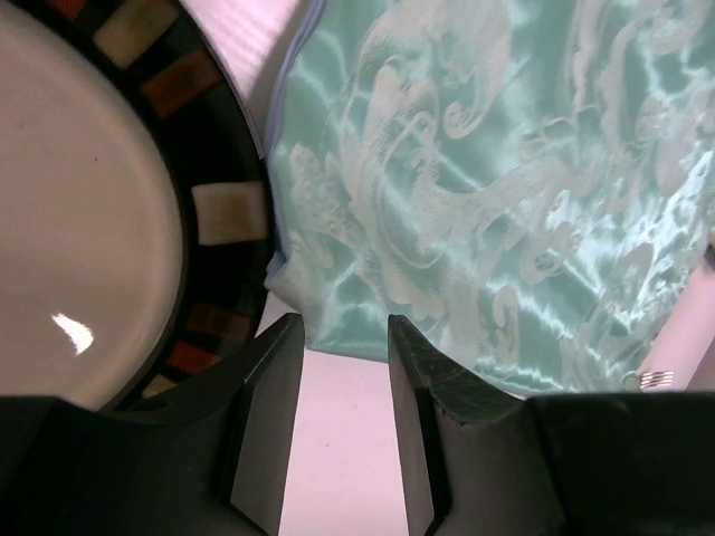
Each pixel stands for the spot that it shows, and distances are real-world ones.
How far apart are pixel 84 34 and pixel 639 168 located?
0.39 m

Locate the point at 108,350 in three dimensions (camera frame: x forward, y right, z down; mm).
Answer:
(168, -97, 29)

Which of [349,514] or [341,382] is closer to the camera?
[341,382]

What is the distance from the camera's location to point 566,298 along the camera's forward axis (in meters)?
0.37

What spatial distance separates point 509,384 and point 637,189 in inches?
7.90

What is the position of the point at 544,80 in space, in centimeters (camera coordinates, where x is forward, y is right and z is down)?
(26.3, 11.2, -11.7)

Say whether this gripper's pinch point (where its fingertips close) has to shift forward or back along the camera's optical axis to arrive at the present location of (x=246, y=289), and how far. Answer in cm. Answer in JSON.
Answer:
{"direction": "forward", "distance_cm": 3.1}

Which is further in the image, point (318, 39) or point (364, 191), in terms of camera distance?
point (364, 191)

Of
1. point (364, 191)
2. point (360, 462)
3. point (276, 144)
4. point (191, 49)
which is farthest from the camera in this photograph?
point (360, 462)

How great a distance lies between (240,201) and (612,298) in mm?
391

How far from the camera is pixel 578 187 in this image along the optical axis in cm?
32.2

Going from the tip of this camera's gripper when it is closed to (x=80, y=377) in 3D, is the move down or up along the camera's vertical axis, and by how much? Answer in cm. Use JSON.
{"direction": "down", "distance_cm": 2.3}

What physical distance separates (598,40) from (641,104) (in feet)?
0.28

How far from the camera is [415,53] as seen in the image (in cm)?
20.6

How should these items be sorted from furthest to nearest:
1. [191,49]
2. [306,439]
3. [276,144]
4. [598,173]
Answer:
[598,173] > [306,439] > [276,144] > [191,49]

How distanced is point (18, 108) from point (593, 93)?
0.32m

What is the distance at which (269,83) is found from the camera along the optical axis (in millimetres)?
174

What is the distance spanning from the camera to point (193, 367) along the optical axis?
181mm

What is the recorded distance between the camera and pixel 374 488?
30.8cm

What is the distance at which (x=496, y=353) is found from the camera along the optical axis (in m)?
0.34

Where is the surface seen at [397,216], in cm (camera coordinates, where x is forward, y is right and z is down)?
(23.4, 1.9, -3.1)

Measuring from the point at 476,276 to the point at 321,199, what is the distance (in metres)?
0.14

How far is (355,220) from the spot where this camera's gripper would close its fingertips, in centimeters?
8.2

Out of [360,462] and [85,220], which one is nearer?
[85,220]

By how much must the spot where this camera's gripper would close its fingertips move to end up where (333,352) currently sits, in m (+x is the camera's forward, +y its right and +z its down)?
(0.076, -0.008, 0.024)

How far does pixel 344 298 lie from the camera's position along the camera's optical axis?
0.22 m

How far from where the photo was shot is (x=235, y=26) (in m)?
0.16
